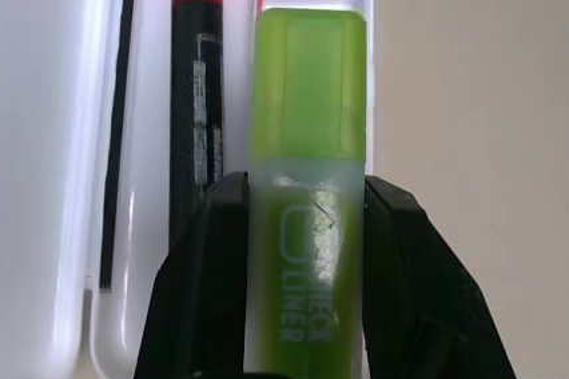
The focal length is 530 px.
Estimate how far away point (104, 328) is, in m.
0.170
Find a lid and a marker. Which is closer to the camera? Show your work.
Lid: at (311, 51), depth ≈ 10.6 cm
Marker: at (195, 10), depth ≈ 17.6 cm
Compare the depths: 10.6 < 17.6
Answer: lid
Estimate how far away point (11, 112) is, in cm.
15.0
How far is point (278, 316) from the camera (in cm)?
10.0
